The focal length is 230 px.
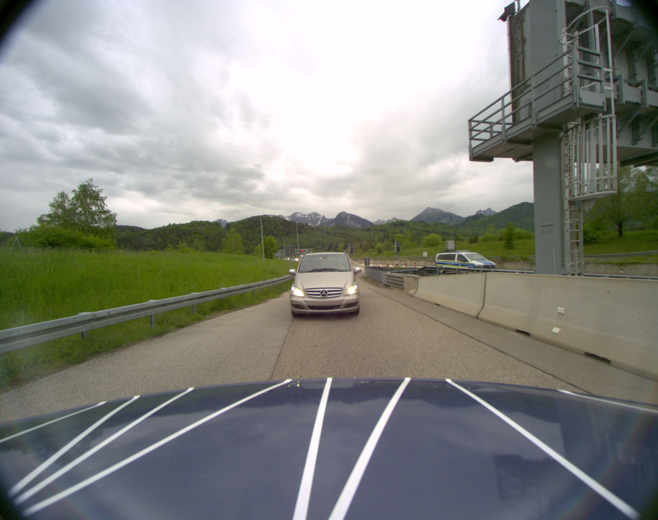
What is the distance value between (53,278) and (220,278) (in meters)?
6.46

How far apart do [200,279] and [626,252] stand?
4684 cm

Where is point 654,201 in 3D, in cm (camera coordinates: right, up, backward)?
(4102, 772, -2929)

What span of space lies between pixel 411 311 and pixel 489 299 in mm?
2277

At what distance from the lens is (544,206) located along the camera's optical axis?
21.4 ft

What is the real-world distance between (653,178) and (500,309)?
4885 cm

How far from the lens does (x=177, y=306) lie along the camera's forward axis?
584cm

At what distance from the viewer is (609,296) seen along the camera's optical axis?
3.24 m

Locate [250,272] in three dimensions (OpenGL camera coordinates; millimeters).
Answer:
(-5750, -700, -16637)

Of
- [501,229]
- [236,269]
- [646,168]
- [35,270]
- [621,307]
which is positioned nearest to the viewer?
[621,307]

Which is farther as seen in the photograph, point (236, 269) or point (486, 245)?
point (486, 245)

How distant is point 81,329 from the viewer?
3.90 m

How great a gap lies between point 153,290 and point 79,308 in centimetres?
268

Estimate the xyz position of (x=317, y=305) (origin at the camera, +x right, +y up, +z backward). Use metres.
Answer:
(-0.30, -1.05, -5.67)

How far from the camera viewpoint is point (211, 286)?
10752 mm

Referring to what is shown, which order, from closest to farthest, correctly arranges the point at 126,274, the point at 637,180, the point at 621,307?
the point at 621,307
the point at 126,274
the point at 637,180

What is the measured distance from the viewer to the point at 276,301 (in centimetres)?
1039

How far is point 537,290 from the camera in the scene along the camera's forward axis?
169 inches

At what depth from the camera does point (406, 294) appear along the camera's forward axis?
10226 mm

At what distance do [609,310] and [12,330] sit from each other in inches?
418

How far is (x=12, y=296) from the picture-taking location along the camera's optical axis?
17.9 ft

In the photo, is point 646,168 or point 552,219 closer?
point 552,219
